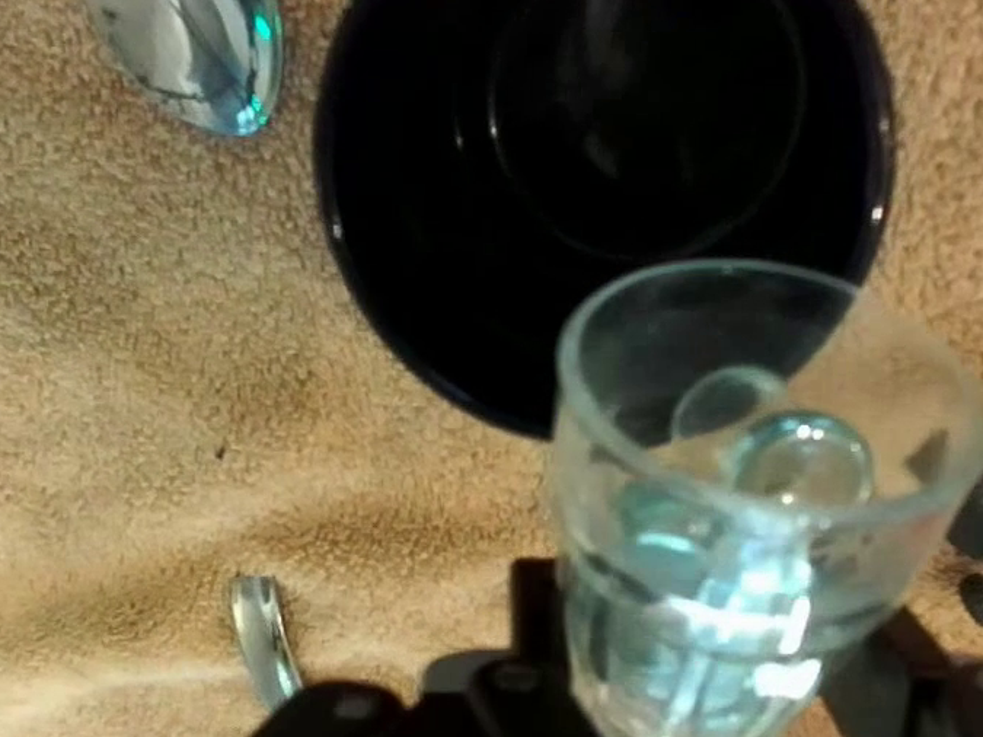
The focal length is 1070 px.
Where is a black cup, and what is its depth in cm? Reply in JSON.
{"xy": [412, 204], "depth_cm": 19.1}
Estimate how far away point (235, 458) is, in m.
0.292
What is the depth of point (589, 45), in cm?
22.4
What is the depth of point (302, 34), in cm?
23.8
